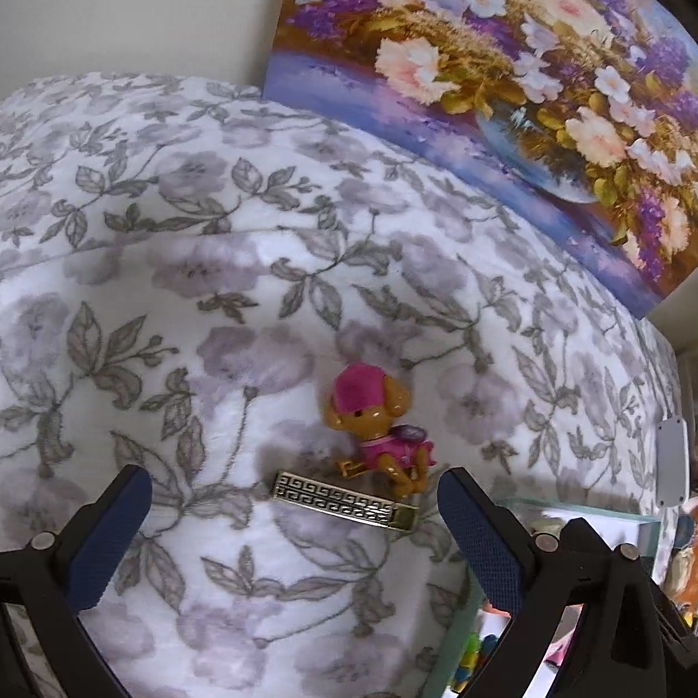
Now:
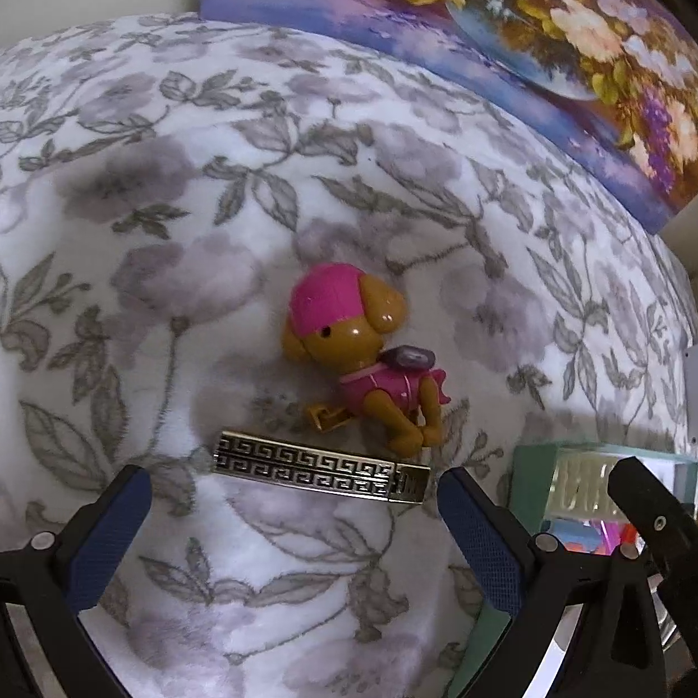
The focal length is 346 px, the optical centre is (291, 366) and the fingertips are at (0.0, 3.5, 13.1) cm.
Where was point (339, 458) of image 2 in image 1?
[358, 496]
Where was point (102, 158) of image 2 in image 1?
[190, 244]
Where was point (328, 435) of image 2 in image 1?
[350, 480]
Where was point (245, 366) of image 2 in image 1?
[297, 427]
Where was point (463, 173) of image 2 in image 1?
[468, 284]
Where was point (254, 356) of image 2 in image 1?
[303, 421]
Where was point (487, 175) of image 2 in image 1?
[487, 285]
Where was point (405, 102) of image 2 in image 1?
[430, 213]
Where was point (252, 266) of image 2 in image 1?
[306, 355]
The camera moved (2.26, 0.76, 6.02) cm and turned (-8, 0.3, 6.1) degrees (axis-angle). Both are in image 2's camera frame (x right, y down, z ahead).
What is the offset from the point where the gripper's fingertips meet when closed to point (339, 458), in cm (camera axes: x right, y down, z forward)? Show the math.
In image 1: (358, 496)
Lens distortion: too large to triangulate
Depth by eye ≈ 11.6 cm
Right of the camera = (x - centre x) · depth / focal length = (339 - 291) · 11.6 / 346 = 1.6 cm
Down from the camera = (y - centre y) · depth / focal length = (458 - 366) · 11.6 / 346 = 3.1 cm
From the fingertips = (right, down, depth) - fingertips = (1.6, 3.1, 11.6) - (0.0, 3.5, 13.1) = (1.6, -0.4, -1.5) cm
Between the fingers? yes
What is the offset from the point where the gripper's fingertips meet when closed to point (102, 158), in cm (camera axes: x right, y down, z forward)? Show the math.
In image 1: (190, 244)
Lens distortion: too large to triangulate
Depth by eye ≈ 13.9 cm
Right of the camera ≈ -10.0 cm
Down from the camera ≈ -11.0 cm
From the fingertips = (right, down, depth) - fingertips = (-10.0, -11.0, 13.9) - (0.0, 3.5, 13.1) = (-10.0, -14.5, 0.8) cm
Between the fingers? no
